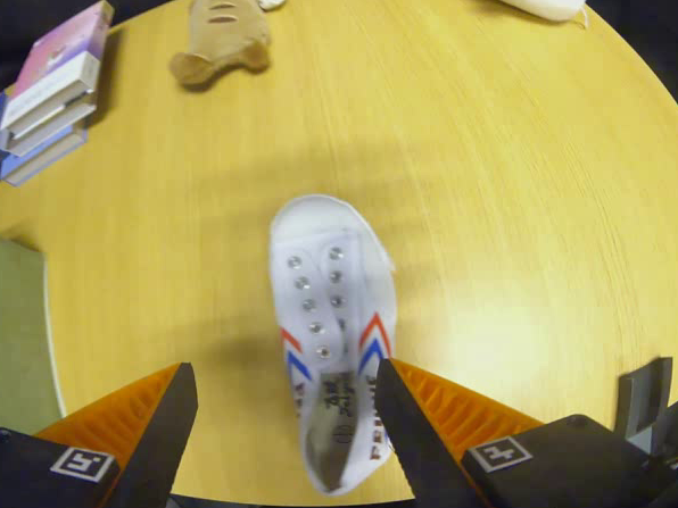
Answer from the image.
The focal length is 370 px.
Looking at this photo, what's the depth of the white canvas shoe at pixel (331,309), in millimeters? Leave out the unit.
226
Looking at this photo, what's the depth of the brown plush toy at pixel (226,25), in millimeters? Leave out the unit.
330
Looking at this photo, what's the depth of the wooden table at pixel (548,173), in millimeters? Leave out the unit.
276
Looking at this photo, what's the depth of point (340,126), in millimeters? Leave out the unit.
327
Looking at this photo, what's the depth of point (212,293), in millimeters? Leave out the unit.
312
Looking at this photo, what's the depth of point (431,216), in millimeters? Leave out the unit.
289
